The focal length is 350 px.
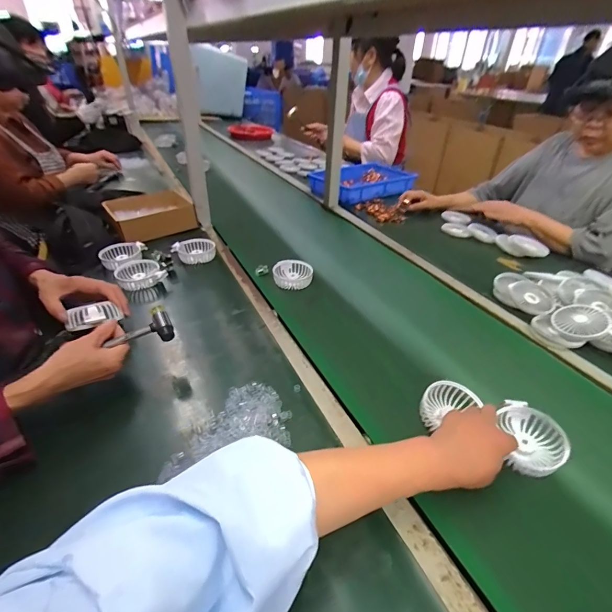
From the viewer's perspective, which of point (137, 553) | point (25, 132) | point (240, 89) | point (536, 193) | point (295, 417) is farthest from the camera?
point (240, 89)

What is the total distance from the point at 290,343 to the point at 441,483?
33.9 cm

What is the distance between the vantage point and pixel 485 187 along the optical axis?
1210 millimetres

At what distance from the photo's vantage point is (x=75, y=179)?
1.402 m

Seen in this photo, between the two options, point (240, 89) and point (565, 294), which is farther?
point (240, 89)

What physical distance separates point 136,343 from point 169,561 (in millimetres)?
456

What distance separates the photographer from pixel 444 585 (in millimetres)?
352

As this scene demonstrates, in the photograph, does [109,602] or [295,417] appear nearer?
[109,602]

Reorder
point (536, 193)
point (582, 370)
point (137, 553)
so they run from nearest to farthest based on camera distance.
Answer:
point (137, 553) < point (582, 370) < point (536, 193)

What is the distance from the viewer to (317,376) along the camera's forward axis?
57.7 cm

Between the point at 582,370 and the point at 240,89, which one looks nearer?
the point at 582,370

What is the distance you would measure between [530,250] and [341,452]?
0.856 meters

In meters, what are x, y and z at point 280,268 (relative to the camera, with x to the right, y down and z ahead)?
(-0.060, -0.087, 0.817)

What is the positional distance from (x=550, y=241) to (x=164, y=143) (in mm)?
1966

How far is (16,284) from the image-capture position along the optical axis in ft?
2.139

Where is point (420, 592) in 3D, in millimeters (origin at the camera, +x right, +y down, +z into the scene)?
(112, 281, 344)

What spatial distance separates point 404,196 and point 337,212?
0.744 feet

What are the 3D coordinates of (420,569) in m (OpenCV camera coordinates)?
(0.116, 0.268, 0.357)

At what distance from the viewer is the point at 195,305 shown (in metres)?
0.717

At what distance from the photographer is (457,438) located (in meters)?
0.395

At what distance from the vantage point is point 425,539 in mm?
385

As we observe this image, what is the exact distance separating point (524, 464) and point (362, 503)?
0.257 meters

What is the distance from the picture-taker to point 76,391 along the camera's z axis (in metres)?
0.551
